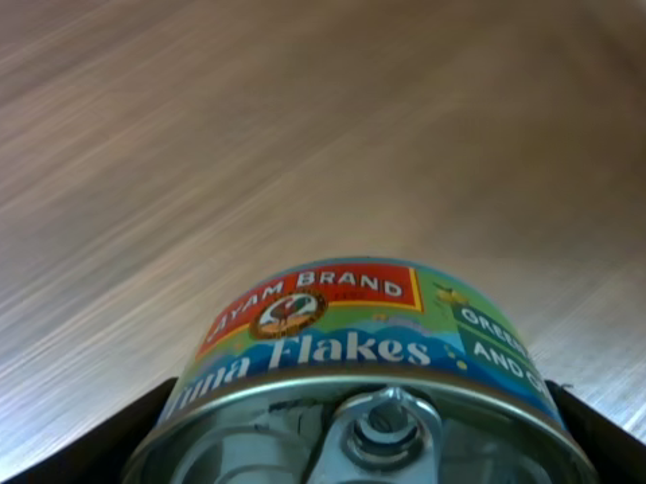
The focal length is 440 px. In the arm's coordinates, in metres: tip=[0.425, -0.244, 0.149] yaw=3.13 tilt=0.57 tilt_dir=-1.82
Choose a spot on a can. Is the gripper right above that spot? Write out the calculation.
Can: at (360, 381)
Where the gripper would land: (362, 400)
Offset right in the picture ≈ -0.005 m
Offset up in the picture ≈ 0.012 m
Picture right, in the arm's axes = (cos(yaw), sin(yaw)) = (cos(3.13), sin(3.13)) = (-1.000, 0.012)
Picture up, in the arm's axes = (-sin(yaw), cos(yaw)) = (-0.012, -1.000)
Move = offset right × picture right + offset up × picture up = -0.005 × (-1.000, 0.012) + 0.012 × (-0.012, -1.000) = (0.005, -0.012) m
New position = tip + move = (0.425, -0.244) + (0.005, -0.012) = (0.430, -0.256) m
Distance to move = √(0.005² + (-0.012)²) = 0.013 m
Lined up (within 0.02 m)? 0.013 < 0.02, so yes
